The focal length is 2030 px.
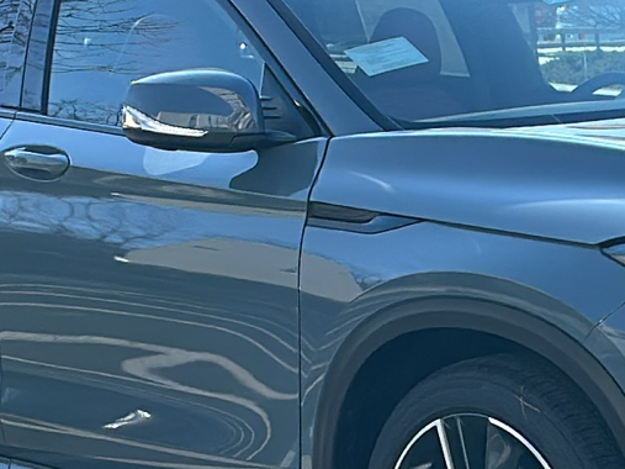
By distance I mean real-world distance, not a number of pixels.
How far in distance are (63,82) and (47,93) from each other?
58mm

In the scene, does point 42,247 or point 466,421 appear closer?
point 466,421

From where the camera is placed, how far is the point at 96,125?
16.9ft

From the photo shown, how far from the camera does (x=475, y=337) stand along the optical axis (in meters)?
4.29

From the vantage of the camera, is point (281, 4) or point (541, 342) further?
point (281, 4)

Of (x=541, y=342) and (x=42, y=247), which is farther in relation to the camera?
(x=42, y=247)

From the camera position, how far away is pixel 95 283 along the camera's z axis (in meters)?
5.01

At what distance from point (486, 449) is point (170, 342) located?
0.96 meters

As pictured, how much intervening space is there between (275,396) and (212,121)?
635 mm

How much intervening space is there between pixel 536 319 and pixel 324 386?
648 millimetres

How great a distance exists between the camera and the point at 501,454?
417cm

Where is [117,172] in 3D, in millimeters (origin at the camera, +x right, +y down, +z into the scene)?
(-470, -150, 4989)

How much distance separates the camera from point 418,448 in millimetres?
4324

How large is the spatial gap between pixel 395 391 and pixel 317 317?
239 millimetres

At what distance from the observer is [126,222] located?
16.2 feet

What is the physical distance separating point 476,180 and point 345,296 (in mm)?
394

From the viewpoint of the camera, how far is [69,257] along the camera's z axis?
509cm

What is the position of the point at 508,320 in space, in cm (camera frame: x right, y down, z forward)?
(39, 17, 406)

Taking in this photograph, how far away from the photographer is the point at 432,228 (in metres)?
4.26

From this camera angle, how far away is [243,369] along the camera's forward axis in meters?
4.67

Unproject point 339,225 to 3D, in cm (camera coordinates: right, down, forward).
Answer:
(6, -2, 446)
